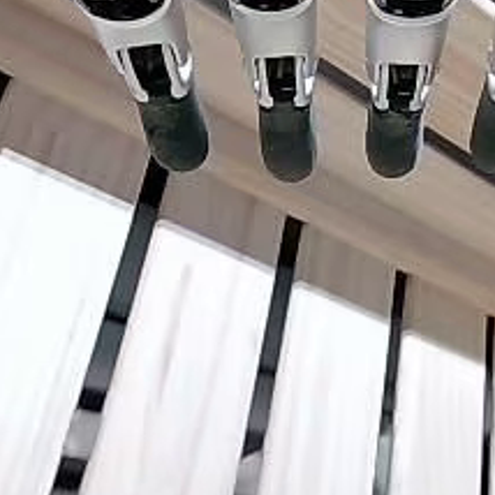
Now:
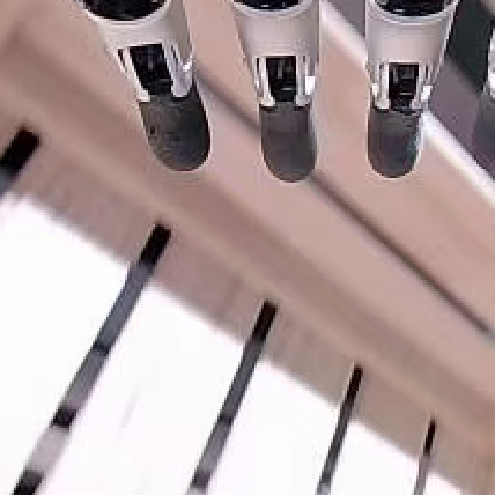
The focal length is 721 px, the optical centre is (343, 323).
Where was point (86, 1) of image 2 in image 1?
on the gripper
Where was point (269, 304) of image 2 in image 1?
[292, 219]
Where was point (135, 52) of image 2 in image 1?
on the gripper
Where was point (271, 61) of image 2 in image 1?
on the gripper
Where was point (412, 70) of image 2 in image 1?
on the gripper
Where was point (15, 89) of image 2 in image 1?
out of view
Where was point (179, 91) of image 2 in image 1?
on the gripper
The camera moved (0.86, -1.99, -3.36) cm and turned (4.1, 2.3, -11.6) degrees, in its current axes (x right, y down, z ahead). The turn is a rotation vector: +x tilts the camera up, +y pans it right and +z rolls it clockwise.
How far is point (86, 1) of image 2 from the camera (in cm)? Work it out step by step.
Match in image 1: it moves with the camera, so can't triangulate
Depth by eye: about 11.4 cm
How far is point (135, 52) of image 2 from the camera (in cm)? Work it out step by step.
Match in image 1: it moves with the camera, so can't triangulate
Depth by eye: about 13.1 cm
